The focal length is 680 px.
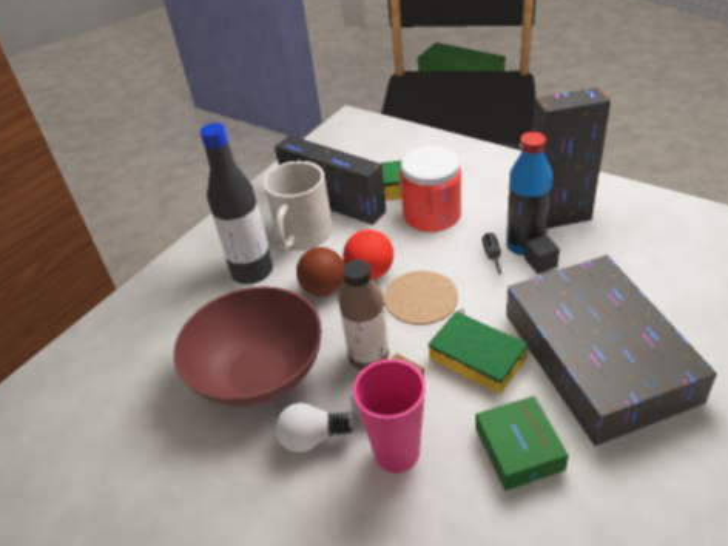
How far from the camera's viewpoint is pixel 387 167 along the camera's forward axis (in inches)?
42.32

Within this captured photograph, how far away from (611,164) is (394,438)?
6.641 feet

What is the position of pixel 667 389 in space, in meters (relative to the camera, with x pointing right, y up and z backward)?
(0.316, -0.122, -0.700)

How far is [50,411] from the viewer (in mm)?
837

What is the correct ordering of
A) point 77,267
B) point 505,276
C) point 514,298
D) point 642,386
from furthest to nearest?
point 77,267, point 505,276, point 514,298, point 642,386

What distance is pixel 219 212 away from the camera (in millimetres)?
878

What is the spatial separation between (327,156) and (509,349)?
1.341ft

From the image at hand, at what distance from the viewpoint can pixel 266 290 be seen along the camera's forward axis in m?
0.867

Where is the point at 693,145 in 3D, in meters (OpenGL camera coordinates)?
(1.218, 0.471, -2.449)

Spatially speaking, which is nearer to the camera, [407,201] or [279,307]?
[279,307]

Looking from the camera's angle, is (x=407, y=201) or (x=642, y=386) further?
(x=407, y=201)

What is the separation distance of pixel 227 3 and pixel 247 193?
1866 millimetres

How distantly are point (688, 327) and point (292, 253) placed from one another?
54.3cm

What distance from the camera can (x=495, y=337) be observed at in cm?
81.0

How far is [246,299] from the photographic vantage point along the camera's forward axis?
2.867 feet

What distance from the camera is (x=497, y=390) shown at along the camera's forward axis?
30.70 inches

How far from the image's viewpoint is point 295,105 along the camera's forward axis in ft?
8.612
